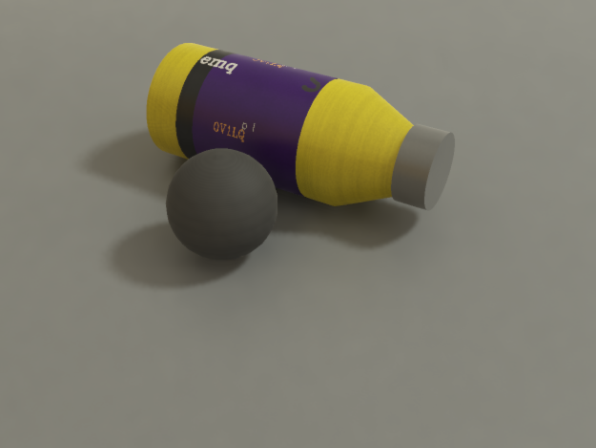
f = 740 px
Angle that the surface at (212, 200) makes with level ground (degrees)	50
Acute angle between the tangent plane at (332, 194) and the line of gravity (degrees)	22
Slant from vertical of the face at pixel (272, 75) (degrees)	81
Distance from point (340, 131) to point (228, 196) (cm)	5.0
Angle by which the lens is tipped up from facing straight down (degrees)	53
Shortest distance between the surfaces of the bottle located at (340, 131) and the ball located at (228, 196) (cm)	0.9
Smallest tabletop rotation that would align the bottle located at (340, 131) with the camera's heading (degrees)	61
